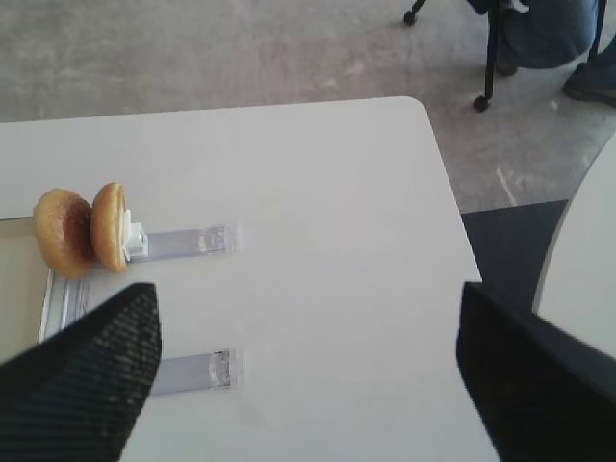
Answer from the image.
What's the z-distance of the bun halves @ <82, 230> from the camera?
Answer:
0.48 meters
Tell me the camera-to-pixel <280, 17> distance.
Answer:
1.94 meters
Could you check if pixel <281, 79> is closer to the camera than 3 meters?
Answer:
yes
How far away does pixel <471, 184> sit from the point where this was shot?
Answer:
1.59 meters
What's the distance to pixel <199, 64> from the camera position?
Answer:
1.78 meters
